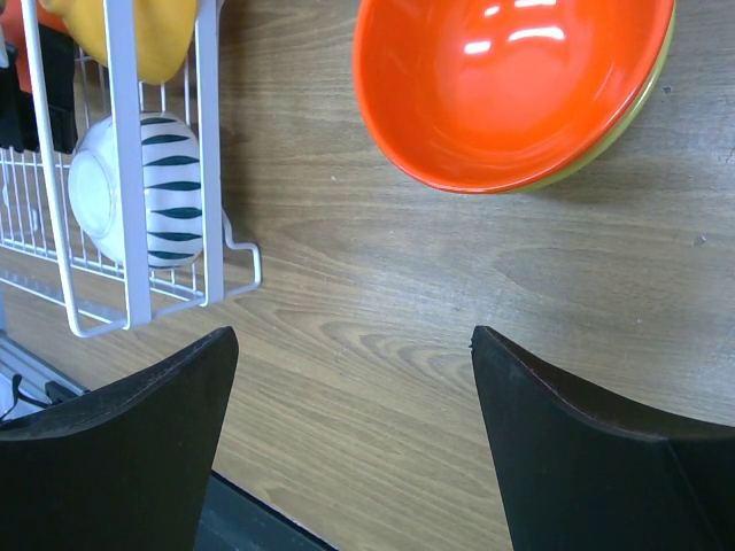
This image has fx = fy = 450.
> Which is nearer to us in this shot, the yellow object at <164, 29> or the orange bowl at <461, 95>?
Of the two, the yellow object at <164, 29> and the orange bowl at <461, 95>, the one nearest the camera is the orange bowl.
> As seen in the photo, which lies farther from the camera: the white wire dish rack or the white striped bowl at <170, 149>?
Between the white wire dish rack and the white striped bowl at <170, 149>, the one lying at greater depth is the white wire dish rack.
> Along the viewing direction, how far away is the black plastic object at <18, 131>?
The distance from the camera to the black plastic object at <18, 131> is 29.3 centimeters.
